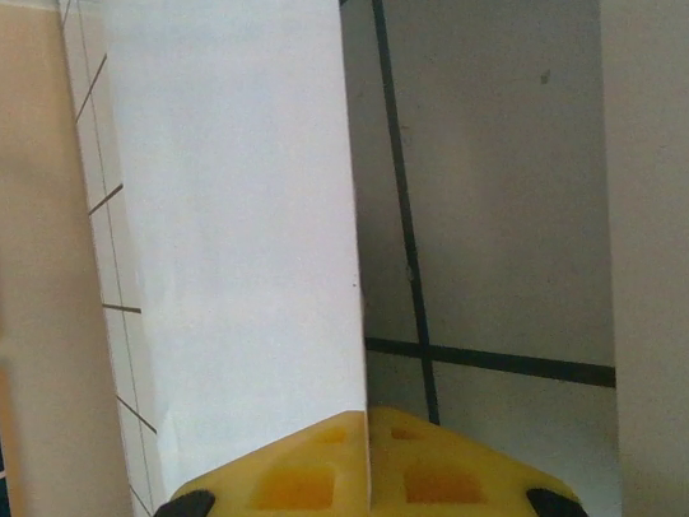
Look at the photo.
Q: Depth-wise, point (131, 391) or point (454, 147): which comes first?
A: point (454, 147)
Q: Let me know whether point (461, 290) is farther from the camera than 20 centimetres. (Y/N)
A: N
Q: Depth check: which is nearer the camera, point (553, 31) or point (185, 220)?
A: point (553, 31)
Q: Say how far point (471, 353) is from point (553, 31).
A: 7.1 centimetres
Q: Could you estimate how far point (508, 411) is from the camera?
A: 11.1 centimetres
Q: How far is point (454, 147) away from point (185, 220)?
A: 17.2 centimetres
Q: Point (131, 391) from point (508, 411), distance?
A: 44.3 centimetres
